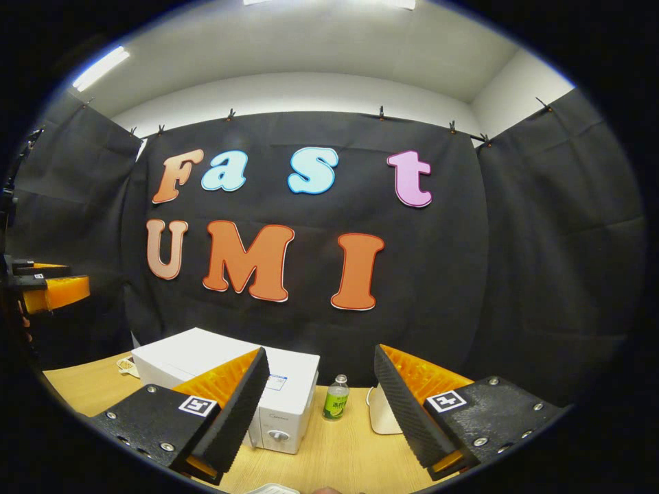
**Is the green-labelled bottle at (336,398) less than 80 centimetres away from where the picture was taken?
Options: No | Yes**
Yes

